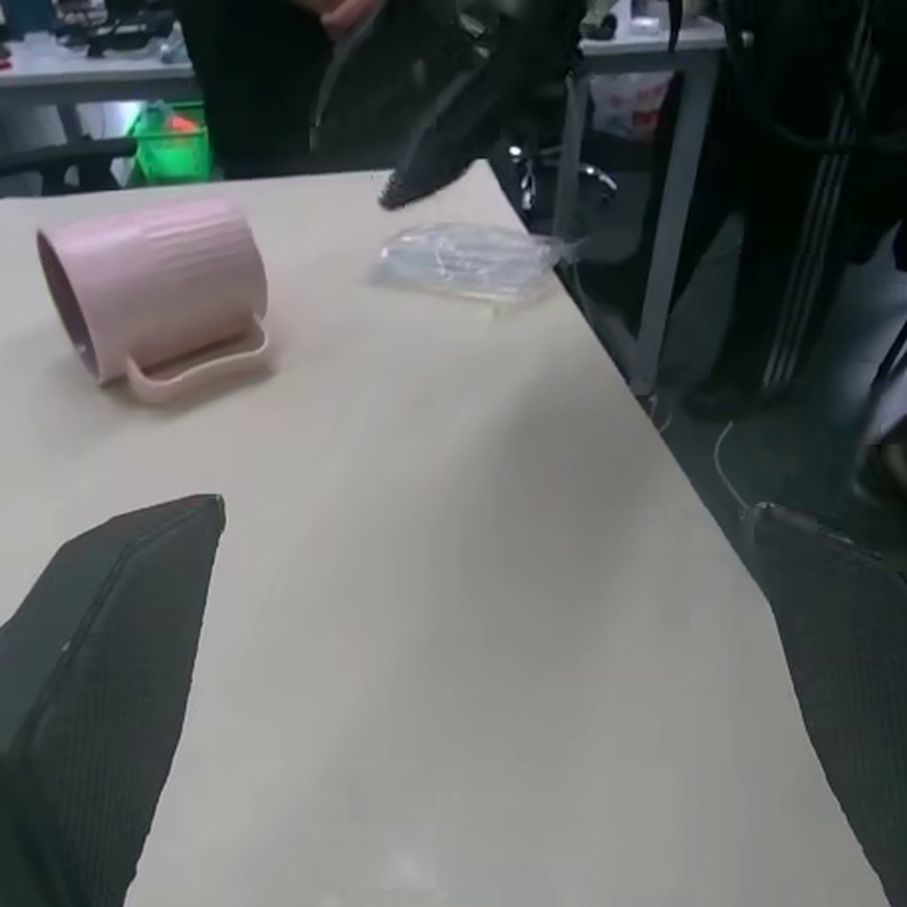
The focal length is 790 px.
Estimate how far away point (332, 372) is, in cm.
45.1
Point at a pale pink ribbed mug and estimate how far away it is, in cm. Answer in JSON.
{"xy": [155, 286], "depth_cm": 39.5}
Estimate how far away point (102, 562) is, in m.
0.073
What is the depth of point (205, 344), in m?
0.442
